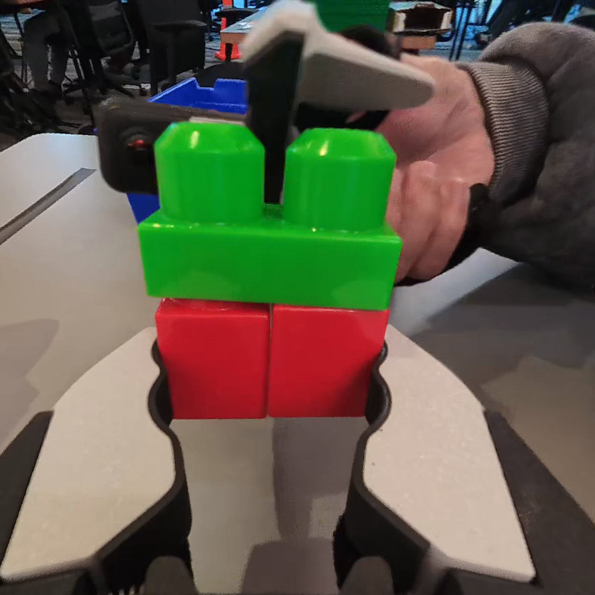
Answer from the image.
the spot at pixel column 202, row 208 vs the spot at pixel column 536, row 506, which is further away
the spot at pixel column 202, row 208
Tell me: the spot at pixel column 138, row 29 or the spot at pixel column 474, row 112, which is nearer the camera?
the spot at pixel column 474, row 112
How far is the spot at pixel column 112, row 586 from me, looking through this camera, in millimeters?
55 mm
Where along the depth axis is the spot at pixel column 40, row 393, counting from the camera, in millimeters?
252 mm
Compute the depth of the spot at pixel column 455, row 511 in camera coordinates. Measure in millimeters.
64 mm
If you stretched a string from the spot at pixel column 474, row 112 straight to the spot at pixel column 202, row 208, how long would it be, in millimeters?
191 mm
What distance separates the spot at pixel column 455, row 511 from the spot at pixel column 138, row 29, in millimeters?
4654 mm
